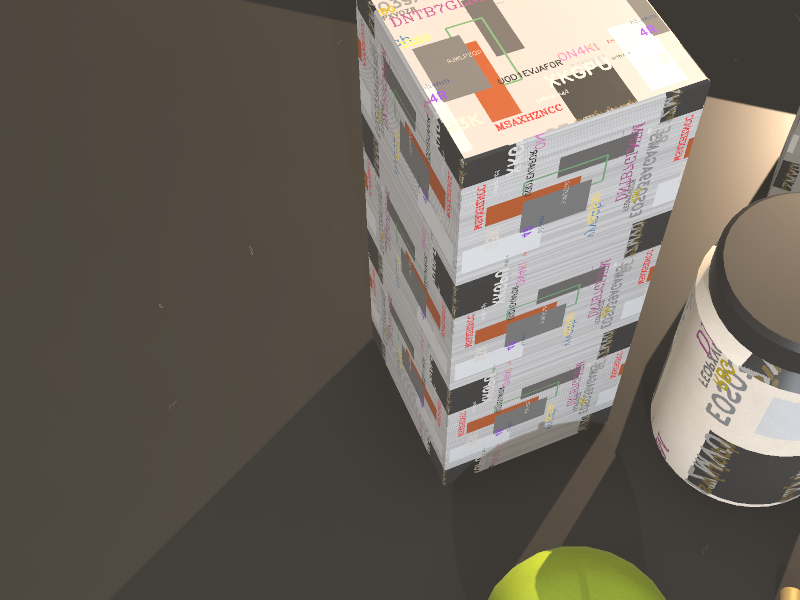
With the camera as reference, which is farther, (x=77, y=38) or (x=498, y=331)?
(x=77, y=38)

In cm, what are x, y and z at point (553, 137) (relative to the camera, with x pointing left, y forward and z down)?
(-3.9, 29.6, -4.1)

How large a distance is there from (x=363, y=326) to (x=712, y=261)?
164 millimetres

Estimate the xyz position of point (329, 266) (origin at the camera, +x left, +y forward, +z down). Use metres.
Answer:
(0.031, 0.508, -0.015)

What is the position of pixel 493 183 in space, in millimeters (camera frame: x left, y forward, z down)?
(-24, 301, -30)

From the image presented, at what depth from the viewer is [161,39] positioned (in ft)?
1.923

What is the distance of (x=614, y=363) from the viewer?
0.422m

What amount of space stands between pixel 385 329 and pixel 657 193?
0.487 feet

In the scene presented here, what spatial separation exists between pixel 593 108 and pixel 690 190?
9.69 inches

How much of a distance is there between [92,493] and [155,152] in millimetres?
173

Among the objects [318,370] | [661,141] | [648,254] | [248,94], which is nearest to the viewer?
[661,141]

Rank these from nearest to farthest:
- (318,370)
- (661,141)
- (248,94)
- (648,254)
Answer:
(661,141)
(648,254)
(318,370)
(248,94)

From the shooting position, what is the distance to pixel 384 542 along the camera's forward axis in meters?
0.437

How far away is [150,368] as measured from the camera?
48.0cm

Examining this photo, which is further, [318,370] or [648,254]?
[318,370]

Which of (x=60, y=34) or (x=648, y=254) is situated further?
(x=60, y=34)

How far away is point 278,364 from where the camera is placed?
0.481 m

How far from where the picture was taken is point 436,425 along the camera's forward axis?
424 mm

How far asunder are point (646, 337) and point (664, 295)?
23mm

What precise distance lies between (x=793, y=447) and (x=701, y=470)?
43 mm

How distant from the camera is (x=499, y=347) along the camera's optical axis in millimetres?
376

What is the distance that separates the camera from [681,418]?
1.382 feet

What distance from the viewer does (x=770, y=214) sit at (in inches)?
14.97
